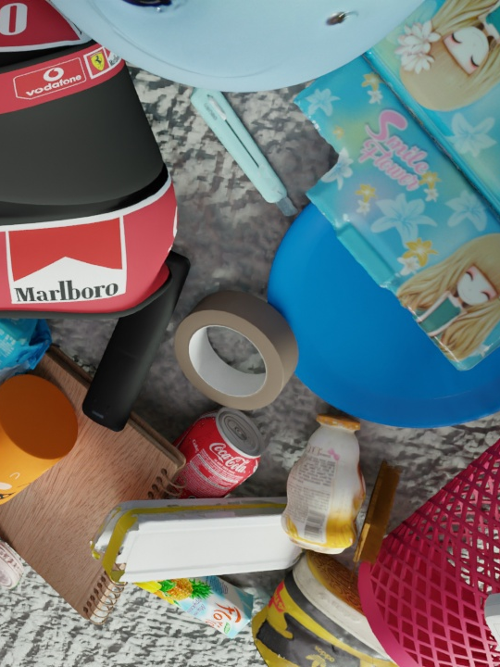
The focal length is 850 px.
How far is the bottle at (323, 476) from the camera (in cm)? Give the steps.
Opposite edges: (336, 416), (318, 552)
Actual span ≈ 11.3 cm
Span in pixels = √((336 - 318)² + (552 - 416)²) = 137 px
Distance from the camera = focal length × actual span / span in pixels = 850 × 11.3 / 137 = 70.1 cm
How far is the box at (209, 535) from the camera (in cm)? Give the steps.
Opposite edges: (92, 553), (290, 538)
Actual span ≈ 16.6 cm
Span in pixels = √((290 - 92)² + (553 - 538)²) = 199 px
Distance from the camera = focal length × actual span / span in pixels = 850 × 16.6 / 199 = 70.9 cm
